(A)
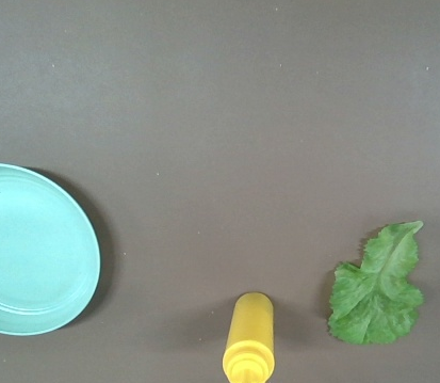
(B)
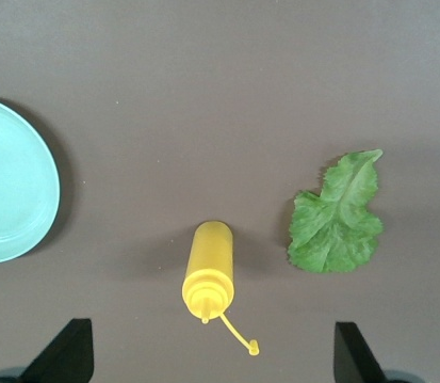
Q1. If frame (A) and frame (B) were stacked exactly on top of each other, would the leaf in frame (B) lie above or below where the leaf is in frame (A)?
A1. above

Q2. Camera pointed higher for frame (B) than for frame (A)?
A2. no

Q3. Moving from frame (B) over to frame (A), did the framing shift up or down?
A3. up

